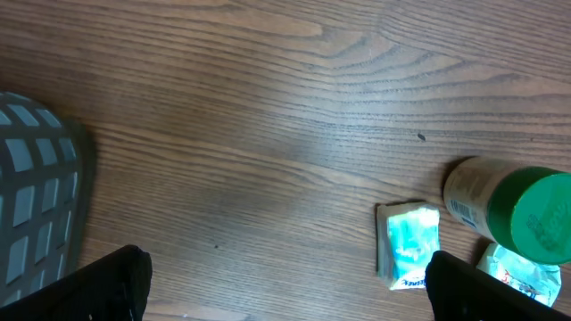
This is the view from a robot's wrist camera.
Input: Distance the end effector must still advance to draw level with the jar? Measure in millimeters. Number only.
Output: 99
Input: How far away from the fingertips is the snack packet seen at 407,221? Measure in millimeters. Number only.
Output: 187
Input: Should you shift left or right to be lined up with the jar?
Output: right
